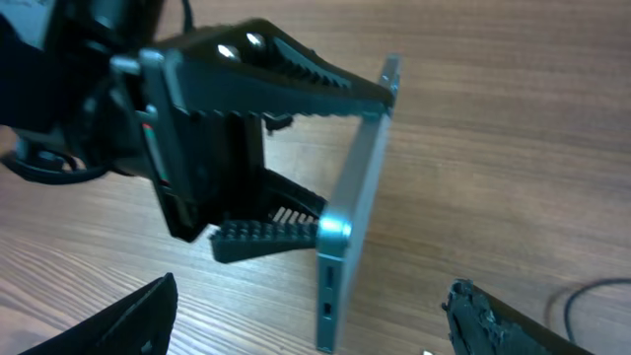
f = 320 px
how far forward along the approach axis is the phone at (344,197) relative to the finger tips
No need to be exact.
1cm.
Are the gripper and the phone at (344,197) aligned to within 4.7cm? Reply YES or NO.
YES.
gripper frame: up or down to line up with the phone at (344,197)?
Up.
